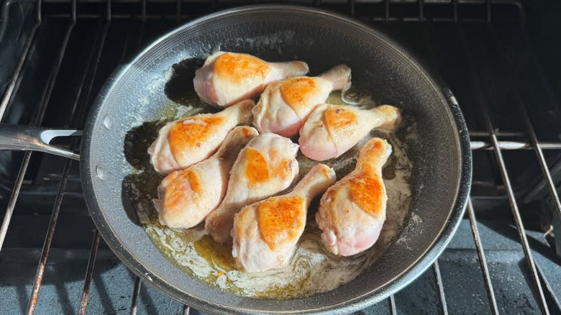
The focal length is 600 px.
(1) Can you estimate how wide the raw chicken leg at 356,204 actually is? No need to be exact.
Solution: about 0.06 m
(2) how long is the raw chicken leg at 356,204
No need to be exact.
Solution: about 0.11 m
